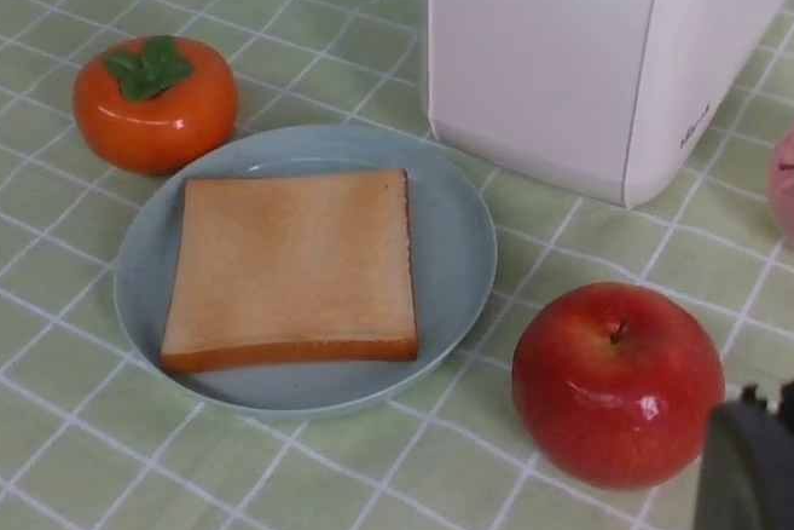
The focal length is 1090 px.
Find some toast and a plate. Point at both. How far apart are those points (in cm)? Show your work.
Toast: pixel (290, 295), depth ≈ 50.3 cm
Plate: pixel (290, 389), depth ≈ 49.8 cm
Offset in the image plane ≈ 4.2 cm
Depth offset = 50.3 − 49.8 = 0.5 cm
Total distance = √(offset in the image plane² + depth offset²) = √(4.2² + 0.5²) = 4.2 cm
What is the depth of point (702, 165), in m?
0.573
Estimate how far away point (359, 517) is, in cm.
45.5
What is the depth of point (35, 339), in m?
0.545
